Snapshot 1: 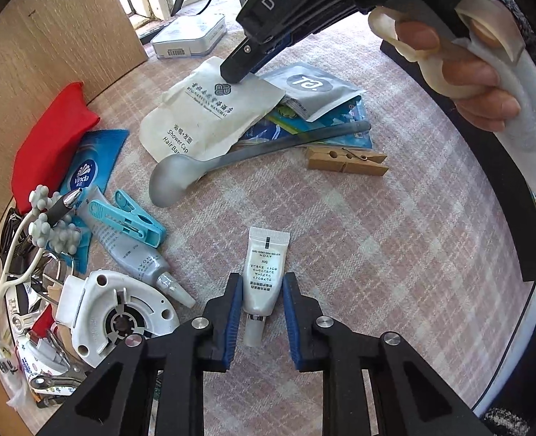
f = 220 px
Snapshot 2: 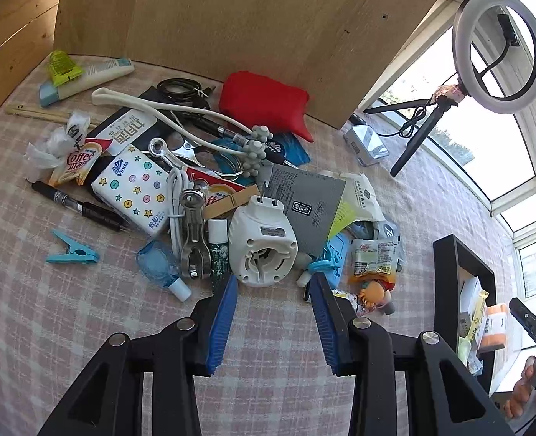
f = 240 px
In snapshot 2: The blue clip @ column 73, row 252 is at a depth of 14.8 cm.
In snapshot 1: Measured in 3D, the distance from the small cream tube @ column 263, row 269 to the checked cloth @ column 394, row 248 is 9.0 cm.
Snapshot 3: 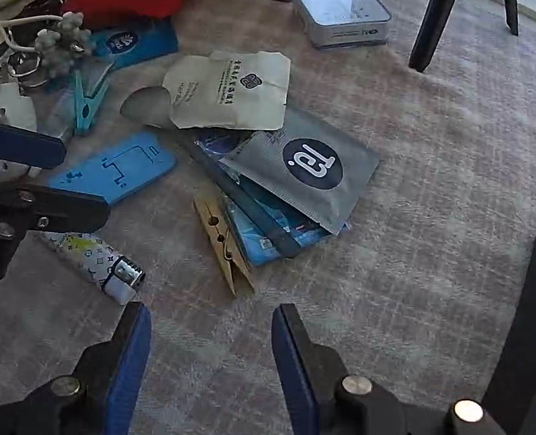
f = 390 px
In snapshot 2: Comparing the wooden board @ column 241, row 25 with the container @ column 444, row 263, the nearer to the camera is the wooden board.
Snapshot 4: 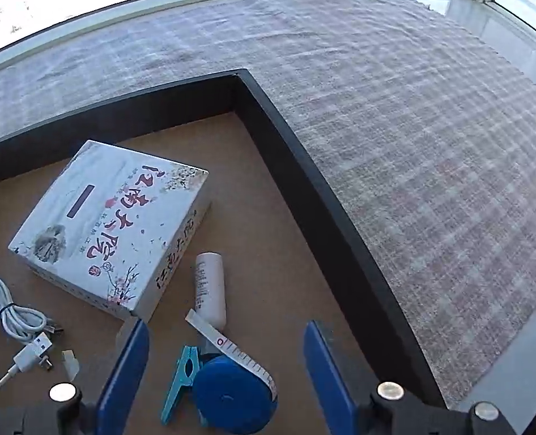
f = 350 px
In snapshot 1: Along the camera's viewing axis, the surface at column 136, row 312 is 9.8 cm out.
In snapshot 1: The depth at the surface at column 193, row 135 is 14.4 cm.
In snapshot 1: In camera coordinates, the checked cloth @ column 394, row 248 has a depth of 13.3 cm.
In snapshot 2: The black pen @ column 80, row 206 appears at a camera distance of 16.3 cm.
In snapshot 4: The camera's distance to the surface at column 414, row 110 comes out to 40.4 cm.
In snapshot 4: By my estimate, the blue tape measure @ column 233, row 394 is 17.6 cm from the camera.
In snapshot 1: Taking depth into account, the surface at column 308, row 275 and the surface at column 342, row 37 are 27.5 cm apart.
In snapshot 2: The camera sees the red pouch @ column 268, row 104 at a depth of 26.4 cm.
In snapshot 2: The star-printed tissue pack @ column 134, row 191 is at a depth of 17.0 cm.
